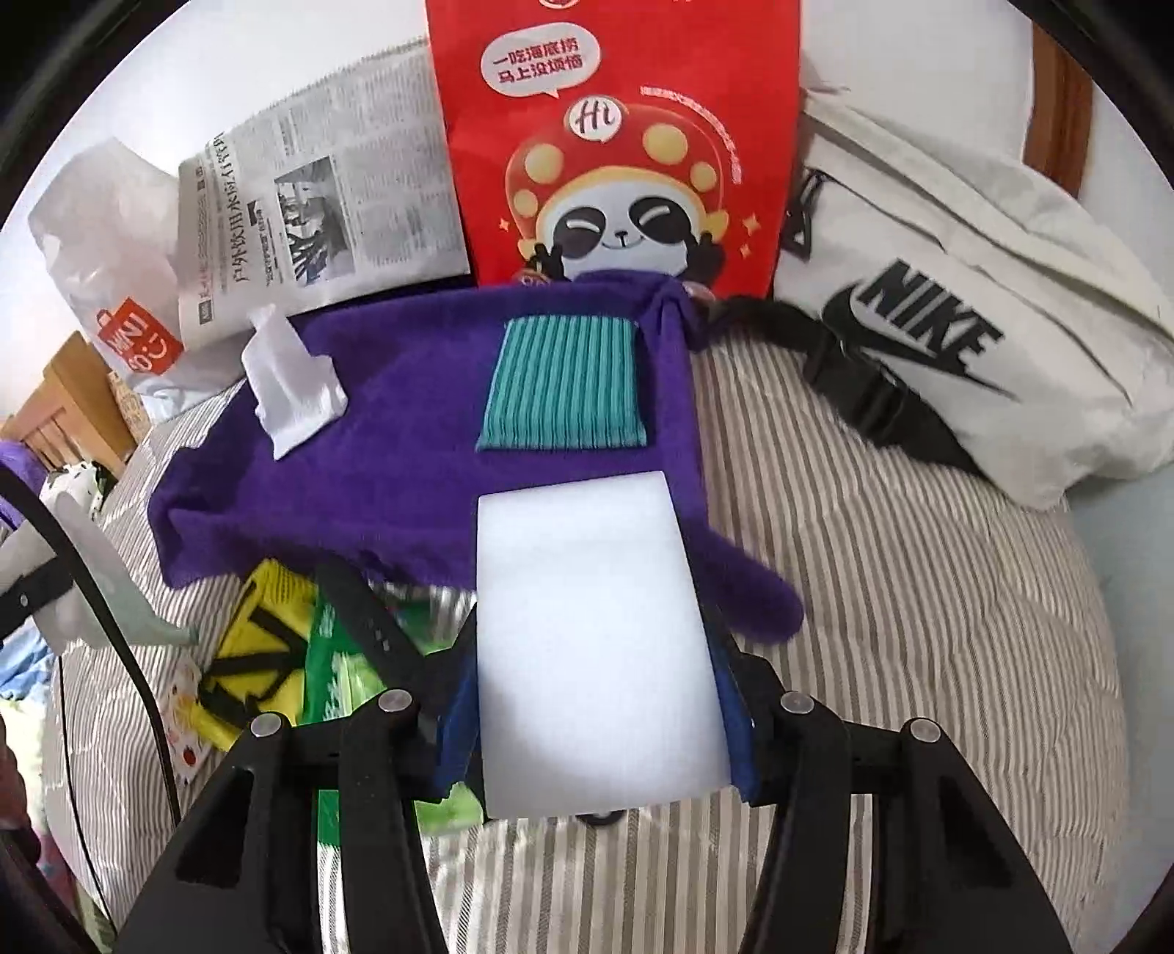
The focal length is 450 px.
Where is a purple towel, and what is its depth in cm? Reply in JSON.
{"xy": [385, 488], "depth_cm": 23.8}
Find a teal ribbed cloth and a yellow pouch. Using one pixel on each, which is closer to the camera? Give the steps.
Teal ribbed cloth: pixel (564, 379), depth ~ 25.4 cm
Yellow pouch: pixel (254, 674), depth ~ 15.6 cm
Depths: 15.6 < 25.4
Closer to the camera: yellow pouch
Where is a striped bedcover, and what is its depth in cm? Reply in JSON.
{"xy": [952, 604], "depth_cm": 17.7}
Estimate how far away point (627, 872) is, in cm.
12.9
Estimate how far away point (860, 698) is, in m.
0.160
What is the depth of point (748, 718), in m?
0.073
